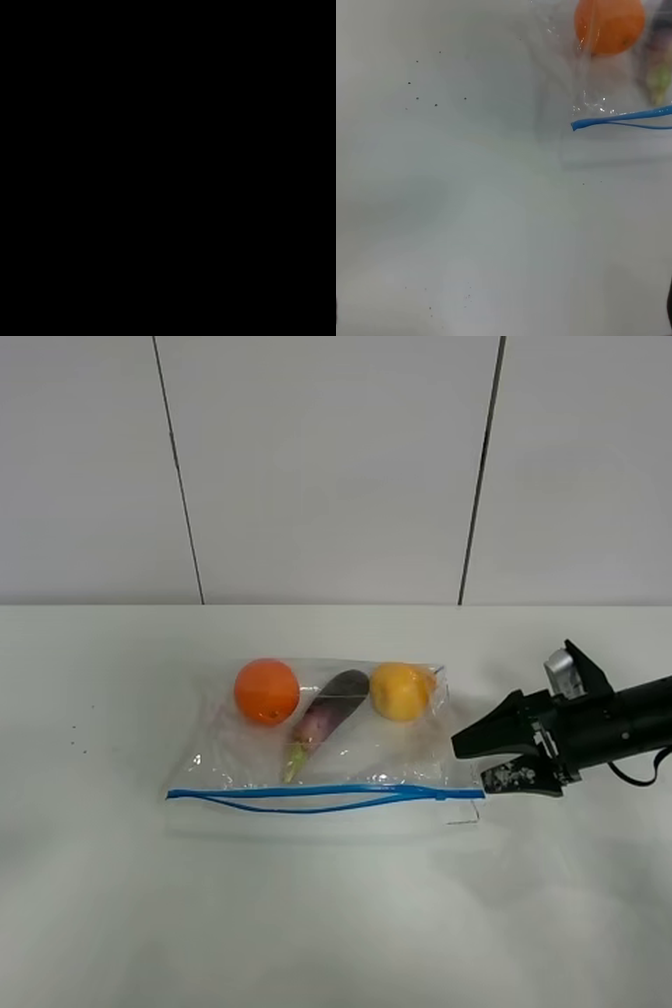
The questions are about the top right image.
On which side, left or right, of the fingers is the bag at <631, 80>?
Right.

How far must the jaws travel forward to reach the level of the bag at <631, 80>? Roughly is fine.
28 centimeters.

